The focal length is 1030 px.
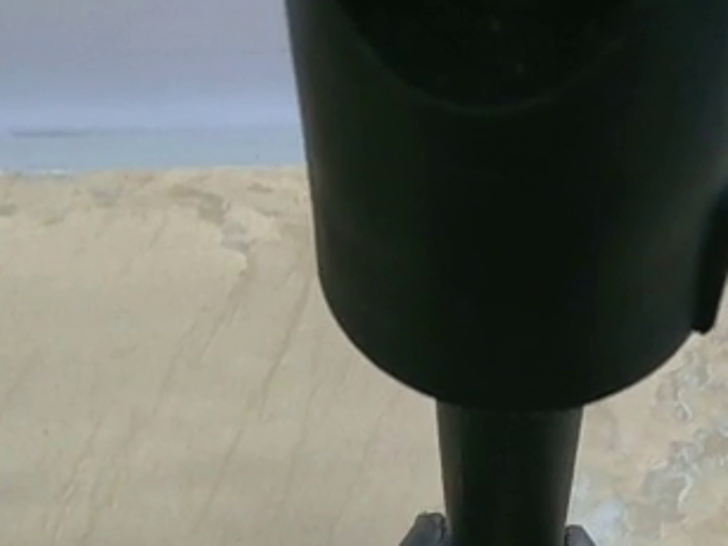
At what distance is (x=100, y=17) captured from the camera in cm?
39.7

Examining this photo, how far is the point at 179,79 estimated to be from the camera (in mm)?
417

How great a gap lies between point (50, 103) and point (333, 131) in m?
0.378

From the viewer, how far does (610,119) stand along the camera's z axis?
6.5 centimetres

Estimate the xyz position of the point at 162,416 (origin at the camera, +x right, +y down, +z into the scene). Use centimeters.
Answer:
(-6.4, 4.7, 34.3)

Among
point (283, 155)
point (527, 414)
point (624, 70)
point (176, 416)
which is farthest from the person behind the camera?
point (283, 155)

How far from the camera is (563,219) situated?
6.9 centimetres

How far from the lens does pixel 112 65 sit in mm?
415

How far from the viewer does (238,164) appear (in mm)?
410

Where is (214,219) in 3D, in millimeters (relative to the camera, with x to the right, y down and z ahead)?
(-53, -19, 391)

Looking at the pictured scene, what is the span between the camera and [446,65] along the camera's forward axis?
0.212 feet

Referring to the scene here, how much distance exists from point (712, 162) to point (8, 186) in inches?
14.58

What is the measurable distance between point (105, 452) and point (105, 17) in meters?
0.160

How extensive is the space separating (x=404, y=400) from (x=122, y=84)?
0.572 feet

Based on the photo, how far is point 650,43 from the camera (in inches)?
2.46

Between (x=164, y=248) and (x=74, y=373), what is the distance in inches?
2.23

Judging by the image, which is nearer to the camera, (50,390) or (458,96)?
(458,96)

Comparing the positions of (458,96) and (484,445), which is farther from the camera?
(484,445)

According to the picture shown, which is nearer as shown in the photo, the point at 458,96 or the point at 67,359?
the point at 458,96

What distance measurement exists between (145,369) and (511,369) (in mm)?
290

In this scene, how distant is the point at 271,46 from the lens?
0.403m

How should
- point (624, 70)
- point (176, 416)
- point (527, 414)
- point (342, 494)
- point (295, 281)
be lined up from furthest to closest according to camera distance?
point (295, 281)
point (176, 416)
point (342, 494)
point (527, 414)
point (624, 70)

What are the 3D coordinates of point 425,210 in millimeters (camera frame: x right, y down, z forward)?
(4, -4, 71)
